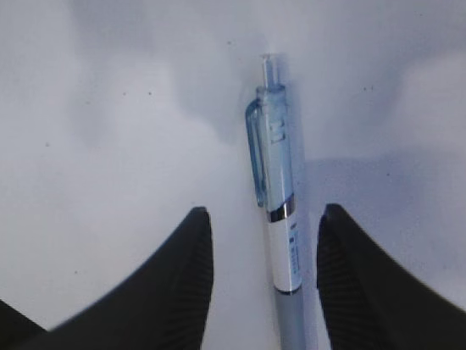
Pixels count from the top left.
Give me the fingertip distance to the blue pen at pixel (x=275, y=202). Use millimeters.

approx. 38 mm

